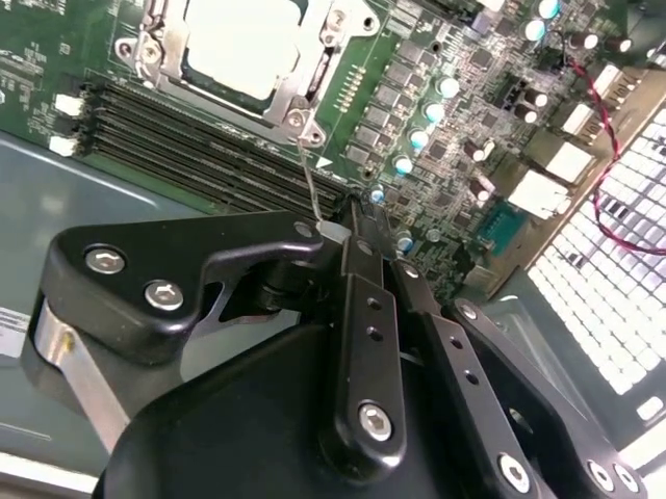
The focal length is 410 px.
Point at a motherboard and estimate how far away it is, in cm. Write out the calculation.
Position in the image: (442, 108)
Edge pixels: (52, 149), (588, 149)
Size in the image = 588 − 52 = 536 px
Actual size ≈ 24.6 cm
Depth = focal length × actual size / size in the image = 410 × 24.6 / 536 = 18.8 cm
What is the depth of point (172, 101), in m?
0.20
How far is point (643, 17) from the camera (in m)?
0.18
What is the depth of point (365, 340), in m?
0.08
